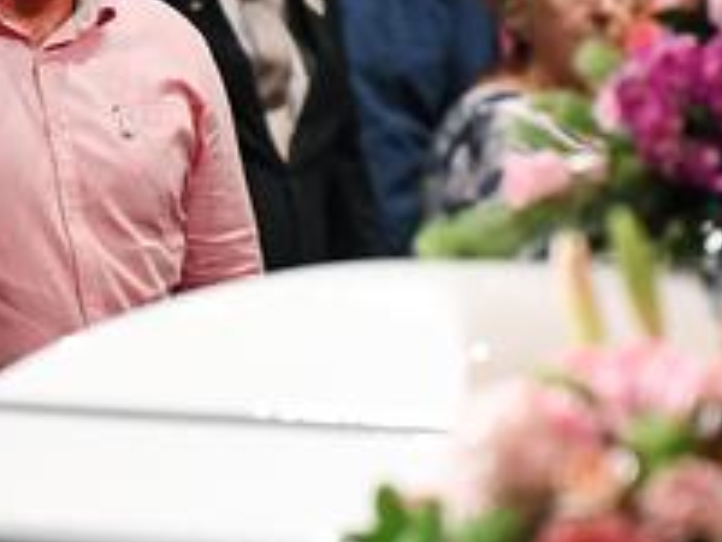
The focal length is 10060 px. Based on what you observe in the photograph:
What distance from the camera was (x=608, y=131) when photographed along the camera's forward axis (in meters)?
8.58

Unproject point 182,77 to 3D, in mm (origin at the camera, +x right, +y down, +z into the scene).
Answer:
(-206, -222, 11567)

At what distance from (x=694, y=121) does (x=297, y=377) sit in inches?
18.3

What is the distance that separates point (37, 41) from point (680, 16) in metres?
2.91

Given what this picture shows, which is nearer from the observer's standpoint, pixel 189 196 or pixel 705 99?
pixel 705 99

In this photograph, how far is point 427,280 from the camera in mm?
8355

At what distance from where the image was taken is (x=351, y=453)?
315 inches

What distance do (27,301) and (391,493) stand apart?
3.96 m

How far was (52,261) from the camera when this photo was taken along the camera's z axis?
36.8 feet

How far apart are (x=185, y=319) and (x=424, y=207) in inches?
251

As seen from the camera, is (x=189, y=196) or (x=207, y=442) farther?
(x=189, y=196)

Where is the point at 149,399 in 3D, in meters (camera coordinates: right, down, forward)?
(-0.17, 0.10, 8.20)

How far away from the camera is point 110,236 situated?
11.3 m

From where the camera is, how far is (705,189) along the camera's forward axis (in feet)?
27.7

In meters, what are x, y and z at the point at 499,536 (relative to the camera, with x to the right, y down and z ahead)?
(0.10, 0.18, 6.95)

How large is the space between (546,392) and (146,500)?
3.37 feet

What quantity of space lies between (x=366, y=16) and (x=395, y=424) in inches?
279

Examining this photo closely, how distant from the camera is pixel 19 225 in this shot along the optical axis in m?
11.2

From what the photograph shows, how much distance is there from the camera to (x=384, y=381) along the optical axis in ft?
26.6

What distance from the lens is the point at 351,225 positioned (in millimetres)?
13440
